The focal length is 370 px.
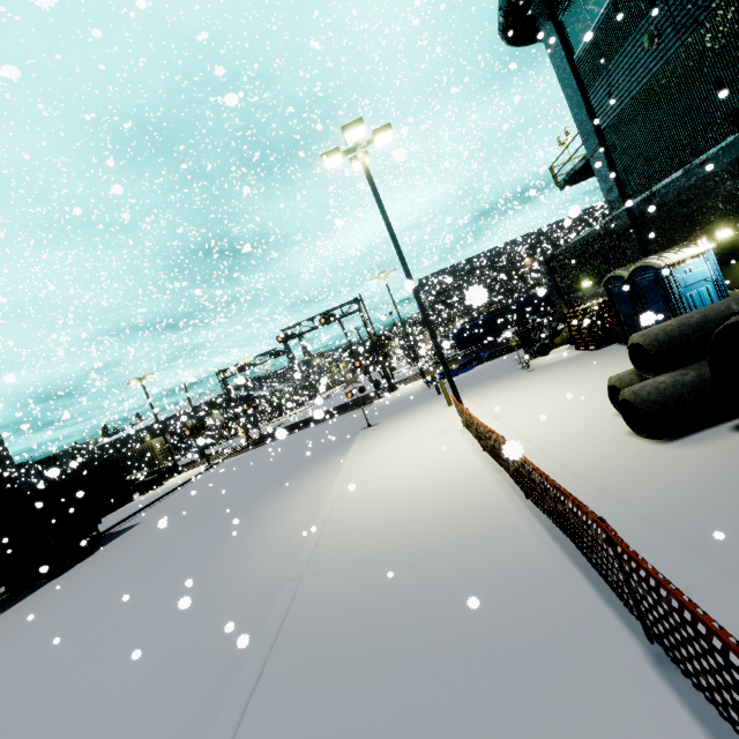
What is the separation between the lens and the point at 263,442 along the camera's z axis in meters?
34.8

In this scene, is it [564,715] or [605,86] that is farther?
[605,86]

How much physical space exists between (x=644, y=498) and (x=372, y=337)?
2775 cm

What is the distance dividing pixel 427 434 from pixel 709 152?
1141 cm

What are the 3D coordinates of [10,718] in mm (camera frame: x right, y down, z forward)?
(-6072, 5916, 6258)

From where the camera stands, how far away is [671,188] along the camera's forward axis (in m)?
12.2

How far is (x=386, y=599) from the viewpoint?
496 centimetres

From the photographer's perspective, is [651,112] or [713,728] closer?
[713,728]

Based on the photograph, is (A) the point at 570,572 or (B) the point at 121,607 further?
(B) the point at 121,607

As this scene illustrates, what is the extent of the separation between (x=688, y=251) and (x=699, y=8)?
601 centimetres

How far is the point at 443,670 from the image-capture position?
3561mm

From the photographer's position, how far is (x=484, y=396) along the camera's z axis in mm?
16062

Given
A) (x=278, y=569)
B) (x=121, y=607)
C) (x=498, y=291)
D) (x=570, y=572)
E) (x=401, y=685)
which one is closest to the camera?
(x=401, y=685)

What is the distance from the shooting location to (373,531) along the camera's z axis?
7.12 m

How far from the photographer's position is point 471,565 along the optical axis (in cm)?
497

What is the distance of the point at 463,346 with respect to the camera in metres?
31.5

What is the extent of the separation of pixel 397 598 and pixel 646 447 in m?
5.04

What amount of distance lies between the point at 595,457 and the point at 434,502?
309cm

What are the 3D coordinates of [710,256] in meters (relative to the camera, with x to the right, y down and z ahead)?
(10.26, -3.38, 11.11)

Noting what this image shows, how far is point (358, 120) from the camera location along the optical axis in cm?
1091

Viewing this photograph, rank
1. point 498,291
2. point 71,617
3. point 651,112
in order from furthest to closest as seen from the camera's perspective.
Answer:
point 498,291
point 651,112
point 71,617

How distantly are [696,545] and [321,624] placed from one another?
458 centimetres

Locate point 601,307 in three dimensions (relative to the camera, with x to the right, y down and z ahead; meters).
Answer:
(10.09, -2.69, 16.11)
